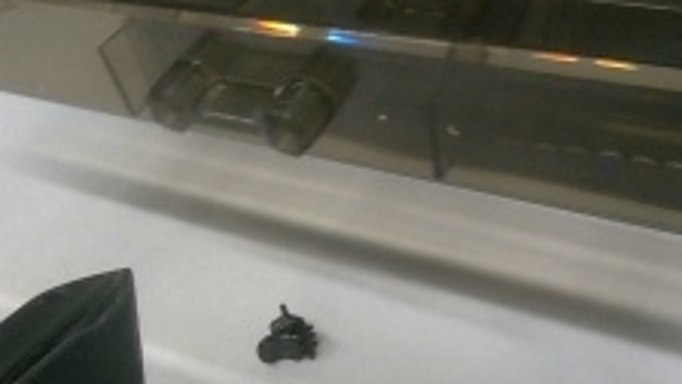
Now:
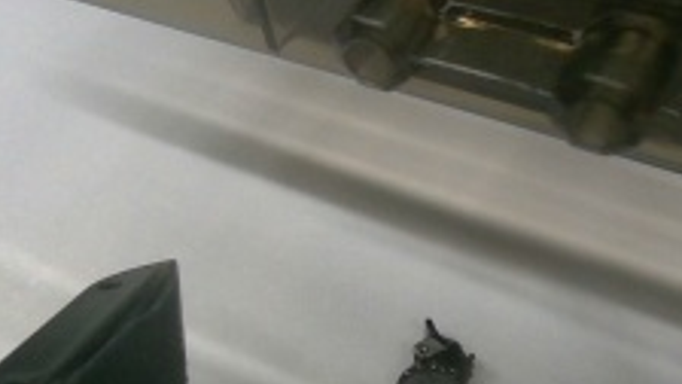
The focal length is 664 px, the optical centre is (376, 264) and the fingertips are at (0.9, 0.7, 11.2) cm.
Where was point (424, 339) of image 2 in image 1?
[278, 318]
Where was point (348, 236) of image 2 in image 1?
[236, 254]
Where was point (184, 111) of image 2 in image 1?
[112, 171]
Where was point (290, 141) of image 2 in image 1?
[196, 188]
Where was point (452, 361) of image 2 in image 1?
[296, 330]
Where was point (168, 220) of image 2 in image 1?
[99, 255]
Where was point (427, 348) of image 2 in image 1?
[280, 324]
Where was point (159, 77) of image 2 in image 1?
[93, 148]
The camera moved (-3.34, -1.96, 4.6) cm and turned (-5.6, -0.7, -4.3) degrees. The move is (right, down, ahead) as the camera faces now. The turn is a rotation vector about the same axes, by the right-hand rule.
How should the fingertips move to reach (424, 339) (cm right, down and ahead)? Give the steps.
In image 1: (278, 318)
Lens distortion: small
Corrected for the turn = (278, 318) rotated by (5.6, 0.7, 4.3) degrees = (285, 246)
Parallax in x = 285 - 424 = -139 px
Pixels from centre = 285 - 376 = -91 px
Depth = (focal length * move right - pixels from centre * move ahead) / parallax = (664 * (-3.34) - (-91) * 4.6) / (-139) = (-2217.76 - (-418.6)) / (-139) = -1799.16 / (-139) = 12.9 cm
Right of the camera = (x - centre x) * depth / focal length = (424 - 376) * 12.9 / 664 = 0.9 cm
Down from the camera = (y - centre y) * depth / focal length = (339 - 264) * 12.9 / 664 = 1.5 cm
Offset = (right, down, depth) - fingertips = (0.9, 1.5, 12.9) - (0.9, 0.7, 11.2) = (0.0, 0.8, 1.7) cm
Between the fingers? maybe
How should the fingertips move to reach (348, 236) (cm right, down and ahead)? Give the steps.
In image 1: (236, 254)
Lens distortion: small
Corrected for the turn = (236, 254) rotated by (5.6, 0.7, 4.3) degrees = (247, 179)
Parallax in x = 247 - 348 = -101 px
Pixels from centre = 247 - 376 = -129 px
Depth = (focal length * move right - pixels from centre * move ahead) / parallax = (664 * (-3.34) - (-129) * 4.6) / (-101) = (-2217.76 - (-593.4)) / (-101) = -1624.36 / (-101) = 16.1 cm
Right of the camera = (x - centre x) * depth / focal length = (348 - 376) * 16.1 / 664 = -0.7 cm
Down from the camera = (y - centre y) * depth / focal length = (236 - 264) * 16.1 / 664 = -0.7 cm
Offset = (right, down, depth) - fingertips = (-0.7, -0.7, 16.1) - (0.9, 0.7, 11.2) = (-1.6, -1.4, 4.9) cm
Between the fingers? no
